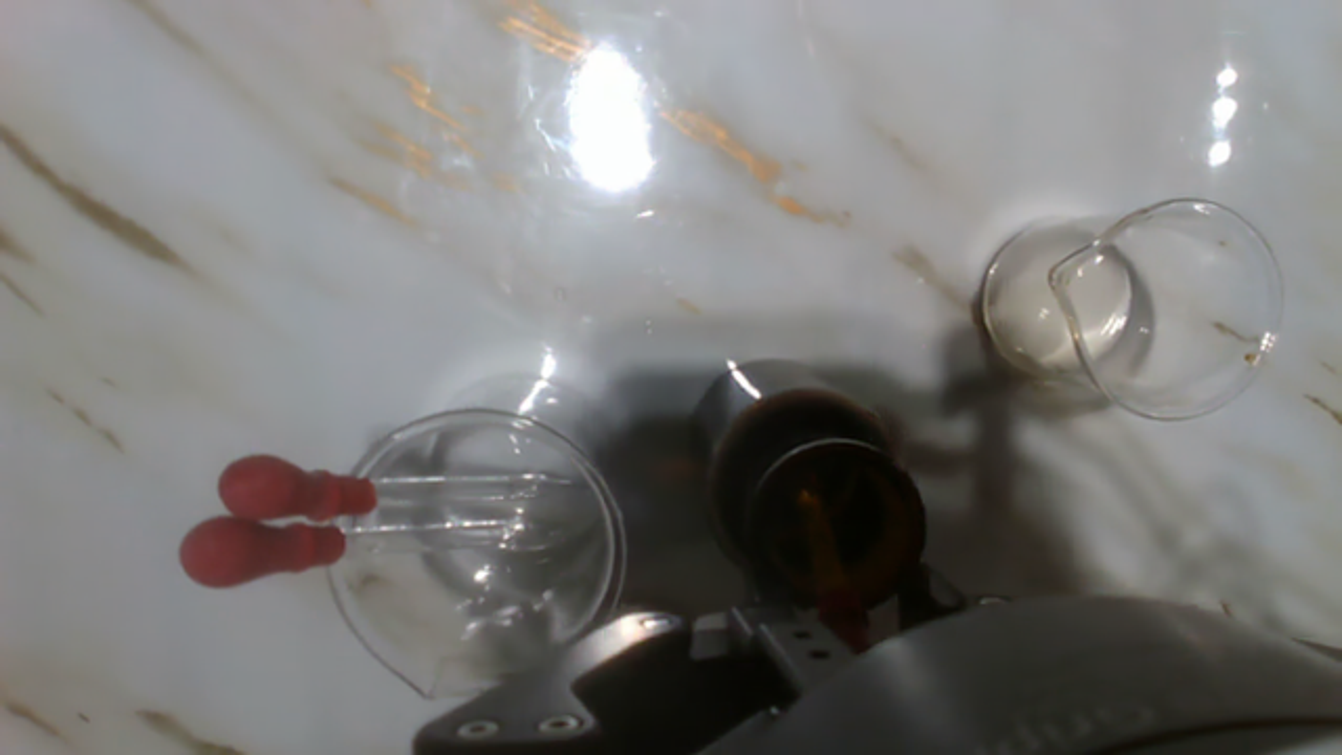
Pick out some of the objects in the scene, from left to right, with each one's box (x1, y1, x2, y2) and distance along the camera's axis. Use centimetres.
- glass beaker: [329, 378, 625, 698], 31.9 cm
- glass beaker: [981, 199, 1283, 419], 32.5 cm

